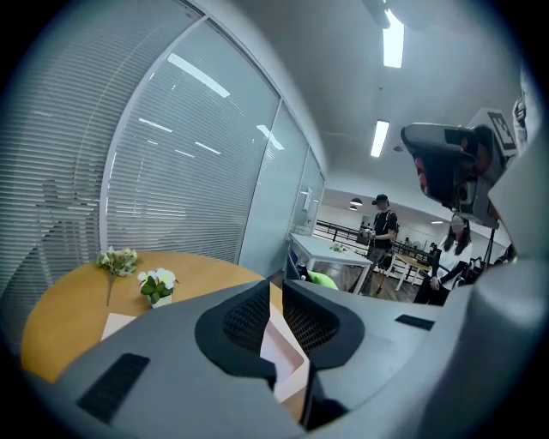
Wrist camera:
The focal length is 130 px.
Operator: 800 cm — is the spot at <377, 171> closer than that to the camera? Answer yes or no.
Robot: yes
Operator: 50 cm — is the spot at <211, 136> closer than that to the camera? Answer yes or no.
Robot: no
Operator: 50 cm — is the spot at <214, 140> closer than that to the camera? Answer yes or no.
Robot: no
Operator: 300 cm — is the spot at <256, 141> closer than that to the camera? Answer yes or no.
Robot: yes
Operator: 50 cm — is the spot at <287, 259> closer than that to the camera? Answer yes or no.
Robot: no
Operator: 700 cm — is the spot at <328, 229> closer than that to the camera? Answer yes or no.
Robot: yes
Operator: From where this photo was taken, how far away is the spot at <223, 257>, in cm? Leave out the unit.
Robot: 115.8
